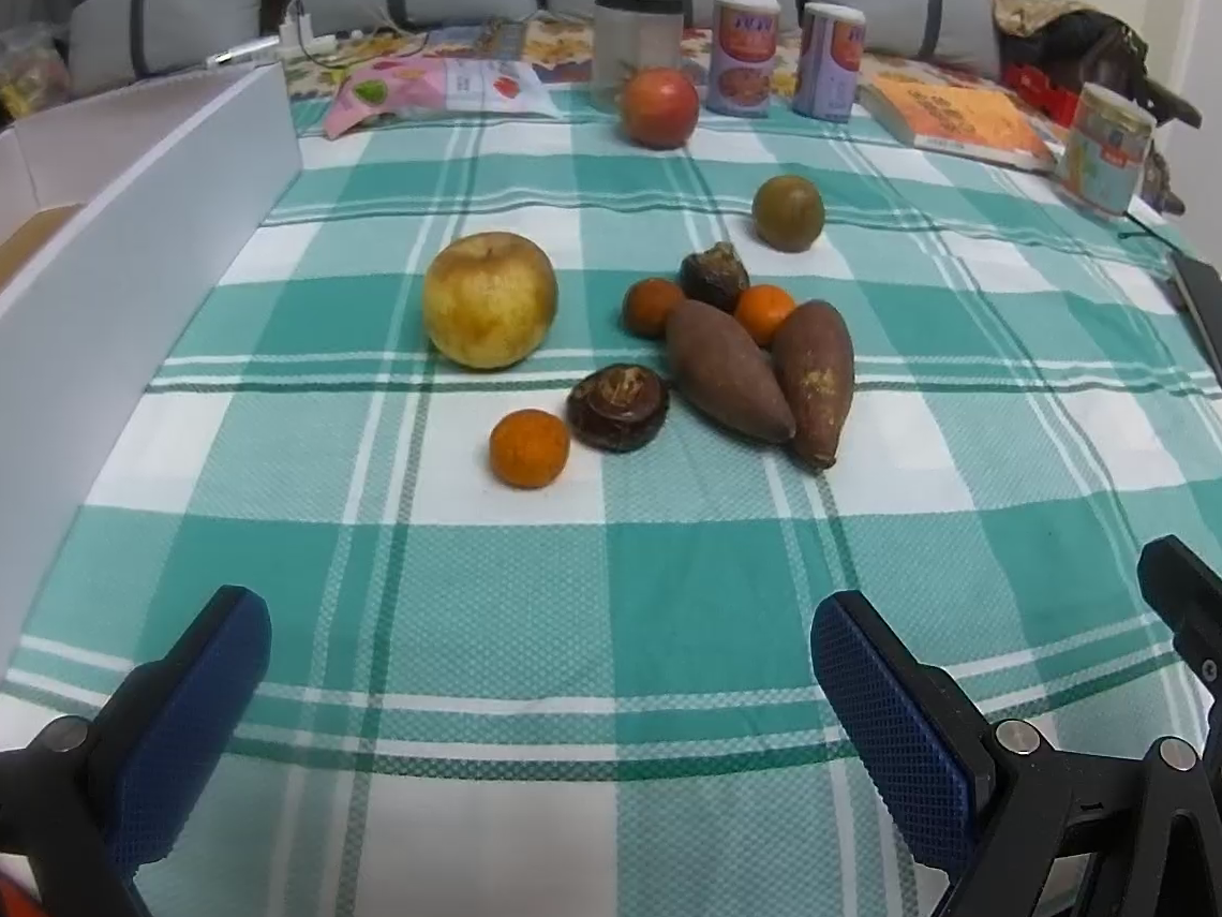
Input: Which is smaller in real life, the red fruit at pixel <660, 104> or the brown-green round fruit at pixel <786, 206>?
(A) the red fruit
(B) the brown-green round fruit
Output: B
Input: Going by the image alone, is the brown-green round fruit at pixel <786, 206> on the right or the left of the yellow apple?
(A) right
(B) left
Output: A
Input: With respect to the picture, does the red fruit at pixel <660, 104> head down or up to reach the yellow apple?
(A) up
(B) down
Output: B
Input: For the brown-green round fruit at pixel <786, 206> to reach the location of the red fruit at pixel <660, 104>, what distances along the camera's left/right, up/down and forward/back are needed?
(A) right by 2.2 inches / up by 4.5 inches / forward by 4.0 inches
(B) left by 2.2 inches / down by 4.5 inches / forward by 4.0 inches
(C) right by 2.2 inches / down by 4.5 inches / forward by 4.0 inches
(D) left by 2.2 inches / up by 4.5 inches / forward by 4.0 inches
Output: D
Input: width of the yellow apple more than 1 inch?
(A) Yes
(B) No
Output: A
